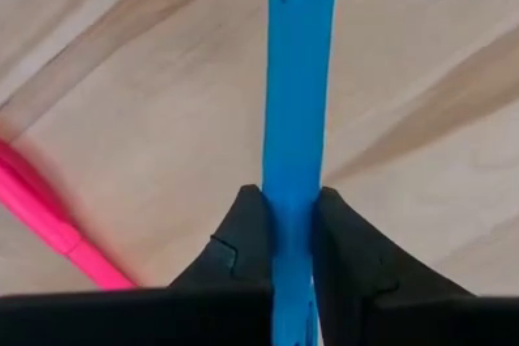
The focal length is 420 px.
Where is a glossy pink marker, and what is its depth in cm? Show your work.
Location: (0, 169)
Opposite edges: (26, 223), (54, 192)
Apparent span = √((54 − 26)² + (223 − 192)²) = 42 px
Physical span ≈ 1.6 cm
Distance from the camera = focal length × physical span ÷ apparent span = 420 × 1.6 ÷ 42 = 16.0 cm
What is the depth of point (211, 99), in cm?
15.8
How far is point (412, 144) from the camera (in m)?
0.174
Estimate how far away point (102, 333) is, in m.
0.034
